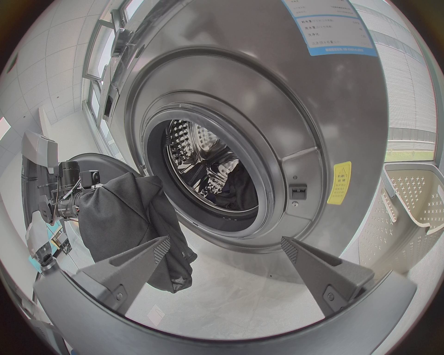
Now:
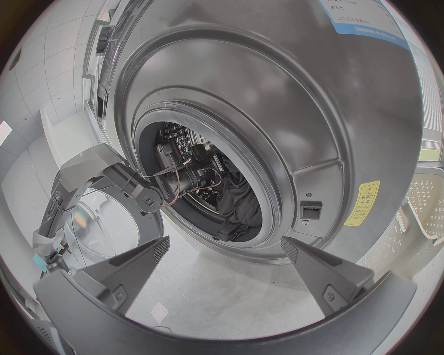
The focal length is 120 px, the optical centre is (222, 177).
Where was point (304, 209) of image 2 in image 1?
[293, 191]
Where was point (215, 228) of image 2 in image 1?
[214, 221]
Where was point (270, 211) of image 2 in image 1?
[265, 194]
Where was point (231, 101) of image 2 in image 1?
[234, 104]
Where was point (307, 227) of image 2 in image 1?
[297, 208]
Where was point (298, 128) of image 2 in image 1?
[283, 124]
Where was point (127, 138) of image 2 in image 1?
[134, 135]
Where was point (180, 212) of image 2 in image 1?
[181, 207]
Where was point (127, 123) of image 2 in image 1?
[135, 122]
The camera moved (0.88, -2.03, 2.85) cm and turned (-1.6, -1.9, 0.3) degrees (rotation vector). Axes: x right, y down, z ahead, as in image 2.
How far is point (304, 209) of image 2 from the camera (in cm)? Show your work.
In image 1: (293, 191)
Lens distortion: too large to triangulate
Depth ≈ 10.9 cm
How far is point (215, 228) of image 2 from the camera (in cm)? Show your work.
In image 1: (214, 221)
Lens distortion: small
Without the rotation = (214, 221) rotated by (1.6, 1.9, -0.3) degrees = (218, 217)
Shift in y = 217 - 228 = -11 px
Pixels from centre = 217 - 177 = 40 px
Depth = (focal length * move down - pixels from centre * move ahead) / shift = (120 * (-2.03) - 40 * 2.85) / (-11) = (-243.6 - 114) / (-11) = -357.6 / (-11) = 32.5 cm
